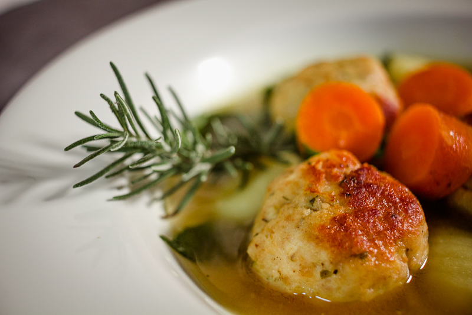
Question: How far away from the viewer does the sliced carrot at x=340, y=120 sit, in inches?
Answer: Estimated at 5.8 in.

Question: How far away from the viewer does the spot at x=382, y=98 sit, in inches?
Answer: Estimated at 6.1 in.

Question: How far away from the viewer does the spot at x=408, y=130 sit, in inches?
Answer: Estimated at 5.6 in.

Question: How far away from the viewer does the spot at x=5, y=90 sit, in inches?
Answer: Estimated at 7.5 in.

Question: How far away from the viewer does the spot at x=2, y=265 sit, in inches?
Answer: Estimated at 4.4 in.

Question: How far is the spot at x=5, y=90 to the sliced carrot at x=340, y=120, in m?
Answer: Best guess: 0.120 m.

